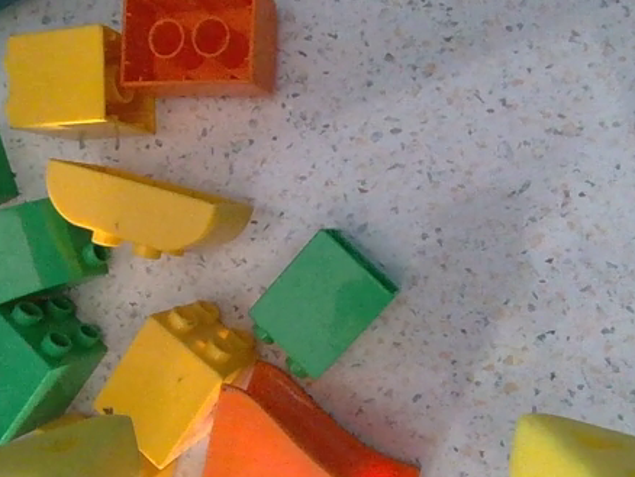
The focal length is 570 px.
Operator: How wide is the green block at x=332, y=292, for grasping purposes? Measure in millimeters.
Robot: 40 millimeters
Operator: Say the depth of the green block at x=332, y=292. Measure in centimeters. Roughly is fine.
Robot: 18 centimeters
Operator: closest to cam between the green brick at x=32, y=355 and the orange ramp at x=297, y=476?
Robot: The orange ramp
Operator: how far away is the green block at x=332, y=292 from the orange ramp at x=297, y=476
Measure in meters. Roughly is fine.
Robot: 0.06 meters
